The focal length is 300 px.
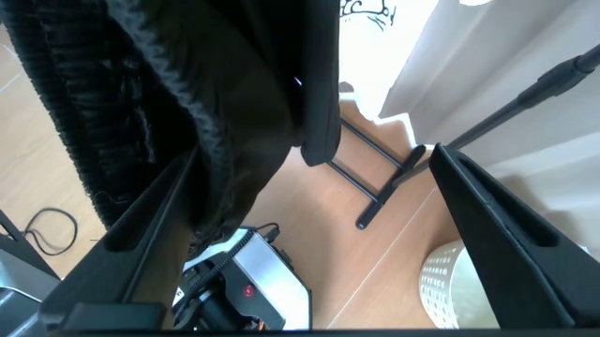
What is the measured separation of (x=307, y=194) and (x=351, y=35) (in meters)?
0.64

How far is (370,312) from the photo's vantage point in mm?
1058

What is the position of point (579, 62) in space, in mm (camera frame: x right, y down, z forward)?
(312, -120, 341)

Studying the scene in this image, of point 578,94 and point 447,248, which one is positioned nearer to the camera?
point 578,94

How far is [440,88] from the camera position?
35.54 inches

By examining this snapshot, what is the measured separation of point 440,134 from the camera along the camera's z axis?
3.356 ft

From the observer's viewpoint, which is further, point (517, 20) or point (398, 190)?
point (398, 190)

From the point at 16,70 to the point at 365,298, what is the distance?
1695 mm

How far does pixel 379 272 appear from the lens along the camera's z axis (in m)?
1.09

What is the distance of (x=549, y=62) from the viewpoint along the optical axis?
58.6 cm

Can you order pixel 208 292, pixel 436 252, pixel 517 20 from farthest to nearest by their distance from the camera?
pixel 436 252
pixel 208 292
pixel 517 20

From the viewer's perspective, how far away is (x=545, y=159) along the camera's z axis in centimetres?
81.0

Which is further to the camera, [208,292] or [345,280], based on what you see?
[345,280]

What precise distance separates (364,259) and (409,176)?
357 millimetres

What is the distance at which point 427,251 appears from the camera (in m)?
1.10

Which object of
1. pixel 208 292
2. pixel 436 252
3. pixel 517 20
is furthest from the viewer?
pixel 436 252

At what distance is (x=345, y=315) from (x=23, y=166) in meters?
1.34

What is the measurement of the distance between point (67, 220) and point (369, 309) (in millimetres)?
1151

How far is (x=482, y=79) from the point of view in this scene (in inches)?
28.07

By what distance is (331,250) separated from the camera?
1.11 metres

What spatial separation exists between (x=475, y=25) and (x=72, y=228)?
4.629 feet

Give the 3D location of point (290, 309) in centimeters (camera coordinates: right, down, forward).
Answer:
(-2.7, 38.5, 84.4)

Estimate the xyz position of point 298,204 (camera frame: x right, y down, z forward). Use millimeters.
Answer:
(-5, 131, 1153)
